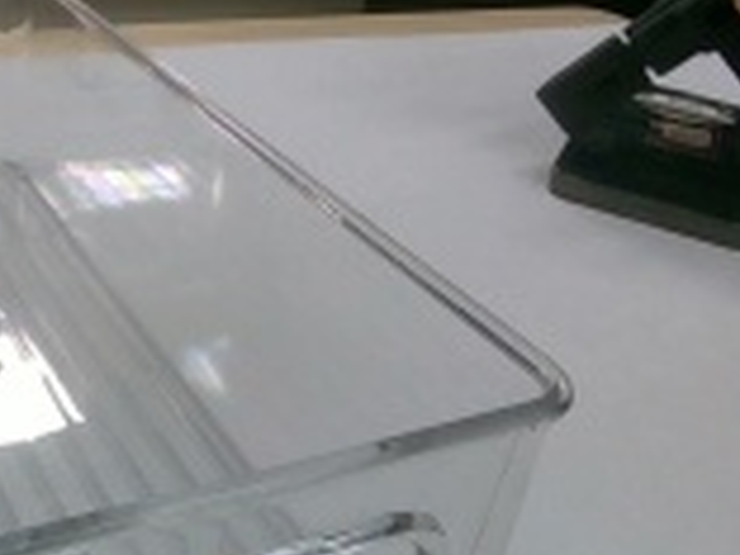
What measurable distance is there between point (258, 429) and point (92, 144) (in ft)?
0.355

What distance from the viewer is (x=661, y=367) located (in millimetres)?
326

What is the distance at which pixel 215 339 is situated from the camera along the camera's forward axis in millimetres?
252

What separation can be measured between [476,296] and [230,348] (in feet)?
0.388

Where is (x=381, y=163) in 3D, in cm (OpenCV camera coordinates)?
(0.3, -4.7, 42.6)

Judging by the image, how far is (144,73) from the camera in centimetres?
25.8

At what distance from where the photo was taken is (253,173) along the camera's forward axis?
8.78 inches

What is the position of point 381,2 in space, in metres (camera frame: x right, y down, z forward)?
(0.015, -0.422, 1.570)

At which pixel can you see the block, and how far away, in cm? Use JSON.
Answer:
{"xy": [671, 168], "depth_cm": 44.5}

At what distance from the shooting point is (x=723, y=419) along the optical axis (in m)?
0.307

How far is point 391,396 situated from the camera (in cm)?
19.7

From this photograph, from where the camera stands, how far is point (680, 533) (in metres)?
0.259

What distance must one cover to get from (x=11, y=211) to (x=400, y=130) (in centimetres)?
19.4

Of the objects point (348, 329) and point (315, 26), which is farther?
point (315, 26)

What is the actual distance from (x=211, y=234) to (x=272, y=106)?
223mm

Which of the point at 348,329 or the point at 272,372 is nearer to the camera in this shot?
the point at 348,329

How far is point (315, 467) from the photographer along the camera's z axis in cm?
13.4

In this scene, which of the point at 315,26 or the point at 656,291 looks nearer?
the point at 656,291
